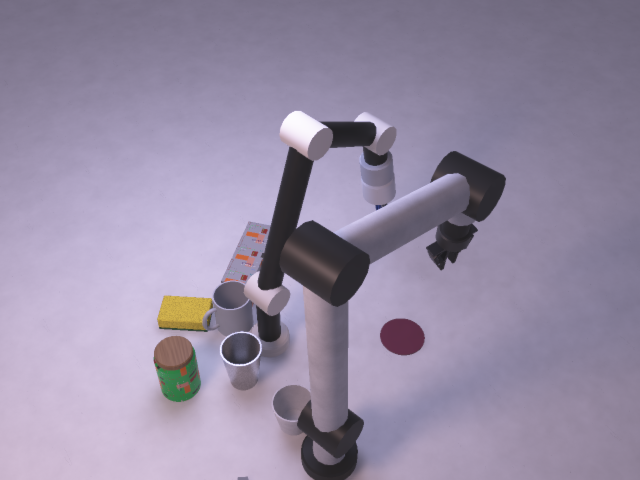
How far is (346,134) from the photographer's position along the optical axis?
4.530 feet

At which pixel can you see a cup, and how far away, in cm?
[240,354], 154.9 cm

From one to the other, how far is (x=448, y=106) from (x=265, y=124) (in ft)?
1.90

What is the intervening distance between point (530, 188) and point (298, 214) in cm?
88.2

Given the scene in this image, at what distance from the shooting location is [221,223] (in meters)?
1.89

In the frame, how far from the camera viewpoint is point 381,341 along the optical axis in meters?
1.63

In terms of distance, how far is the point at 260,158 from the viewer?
208.0 cm

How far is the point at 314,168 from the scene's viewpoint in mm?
2052

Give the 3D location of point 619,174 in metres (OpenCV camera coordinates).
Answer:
(0.851, -0.186, 2.048)

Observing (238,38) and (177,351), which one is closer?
(177,351)

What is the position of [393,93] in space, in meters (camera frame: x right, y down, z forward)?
(0.236, -0.471, 2.315)

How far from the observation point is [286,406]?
1.49m

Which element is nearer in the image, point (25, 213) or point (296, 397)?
point (296, 397)

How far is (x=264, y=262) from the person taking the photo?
4.744 feet

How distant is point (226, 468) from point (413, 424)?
38.9cm

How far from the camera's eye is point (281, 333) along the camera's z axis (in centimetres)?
160.2

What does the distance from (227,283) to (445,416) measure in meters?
0.56

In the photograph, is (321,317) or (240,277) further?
(240,277)
